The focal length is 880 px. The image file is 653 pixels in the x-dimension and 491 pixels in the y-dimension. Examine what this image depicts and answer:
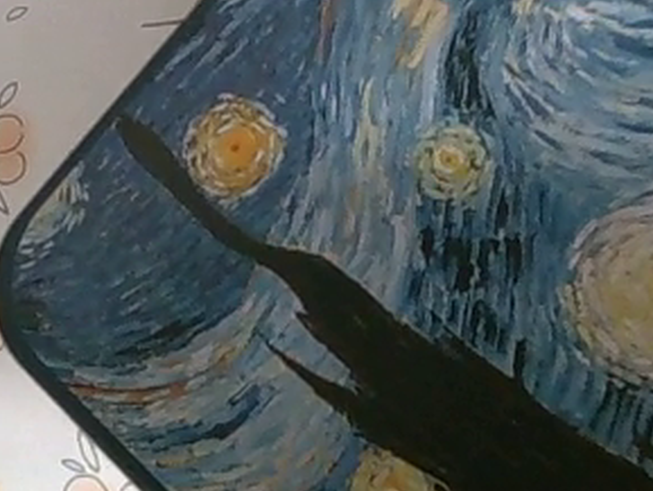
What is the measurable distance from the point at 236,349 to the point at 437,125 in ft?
0.122

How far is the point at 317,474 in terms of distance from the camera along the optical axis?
0.355 feet

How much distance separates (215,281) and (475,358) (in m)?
0.033

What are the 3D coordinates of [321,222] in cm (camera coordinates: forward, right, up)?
(11.0, -0.1, 0.3)

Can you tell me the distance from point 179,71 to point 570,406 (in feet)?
0.208

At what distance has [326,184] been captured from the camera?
111 millimetres

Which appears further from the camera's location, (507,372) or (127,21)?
(127,21)

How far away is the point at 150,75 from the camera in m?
0.115

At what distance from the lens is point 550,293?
0.348 ft

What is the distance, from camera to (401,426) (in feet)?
0.352

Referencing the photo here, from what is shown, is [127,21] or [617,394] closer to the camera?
[617,394]

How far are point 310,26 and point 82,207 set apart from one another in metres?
0.038

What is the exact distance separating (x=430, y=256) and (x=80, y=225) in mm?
46

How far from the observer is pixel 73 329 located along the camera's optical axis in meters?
0.114

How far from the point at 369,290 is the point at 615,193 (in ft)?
0.101

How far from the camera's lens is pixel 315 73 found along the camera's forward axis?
112 millimetres

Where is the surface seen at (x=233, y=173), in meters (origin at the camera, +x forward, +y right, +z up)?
(0.112, -0.012, 0.009)

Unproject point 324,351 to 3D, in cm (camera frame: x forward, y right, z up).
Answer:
(10.9, 0.0, -1.3)

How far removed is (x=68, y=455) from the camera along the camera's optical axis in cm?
18.9

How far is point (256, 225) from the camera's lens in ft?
0.365

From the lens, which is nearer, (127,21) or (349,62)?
(349,62)
